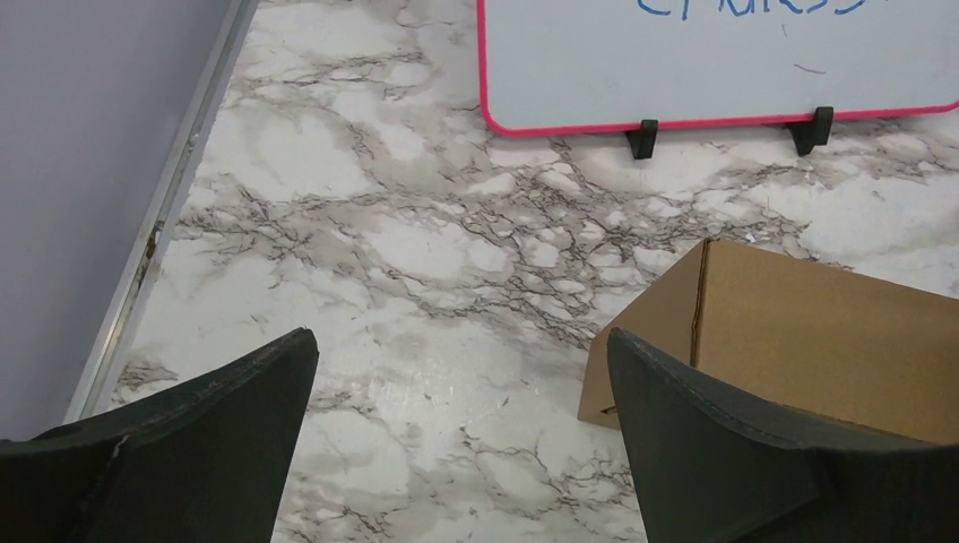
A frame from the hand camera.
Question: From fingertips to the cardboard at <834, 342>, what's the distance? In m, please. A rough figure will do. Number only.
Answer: 0.14

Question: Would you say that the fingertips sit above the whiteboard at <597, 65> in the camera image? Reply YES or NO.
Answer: NO.

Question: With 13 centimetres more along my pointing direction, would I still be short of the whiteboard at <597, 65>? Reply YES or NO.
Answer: YES.

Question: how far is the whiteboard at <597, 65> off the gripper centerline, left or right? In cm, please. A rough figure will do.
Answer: 10 to the right

